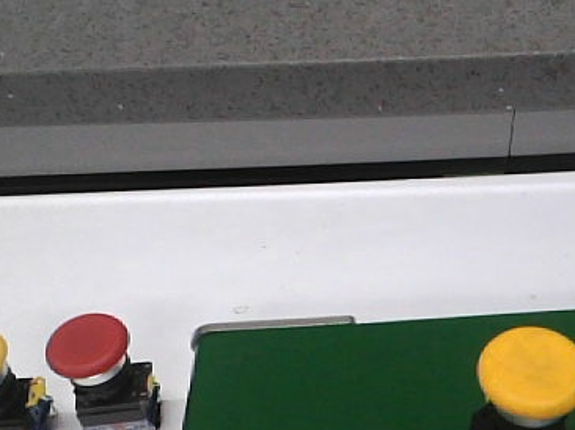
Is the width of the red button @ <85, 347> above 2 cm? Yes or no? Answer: yes
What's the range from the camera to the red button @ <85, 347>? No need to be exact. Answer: The red button @ <85, 347> sits about 15 in away.
